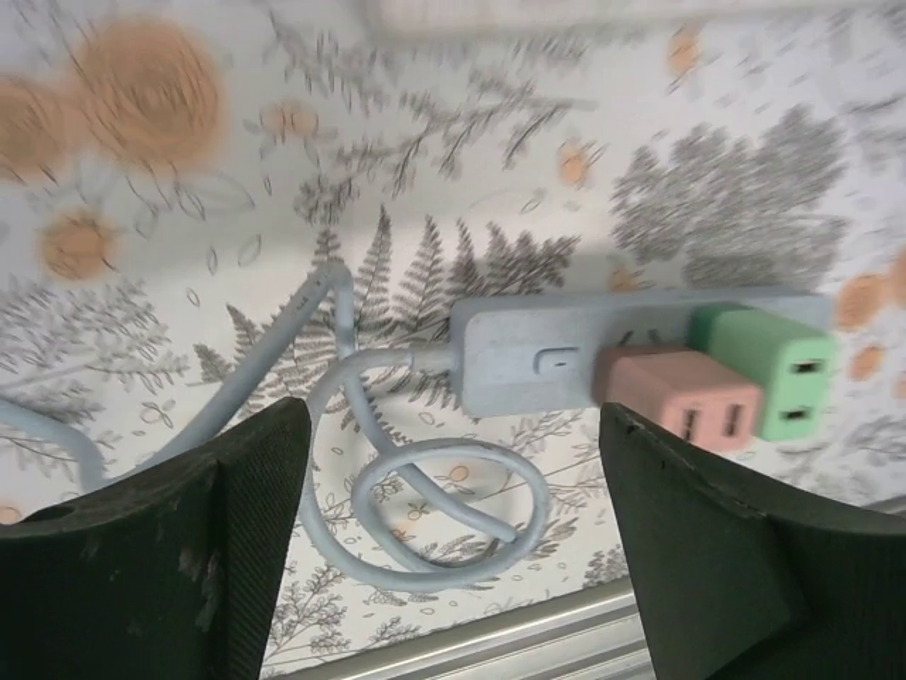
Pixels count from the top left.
Query: Advancing 2.1 cm: do the gripper fingertips pass the green adapter at x=765, y=369?
(A) Yes (B) No
Result: (B)
Query: Looking through the camera, how would the green adapter at x=765, y=369 have to move, left/right, up/down and forward/back, to end up at the pink adapter at x=681, y=397?
(A) 3 cm right, 1 cm down, 1 cm back (B) 3 cm left, 1 cm down, 1 cm back
Result: (B)
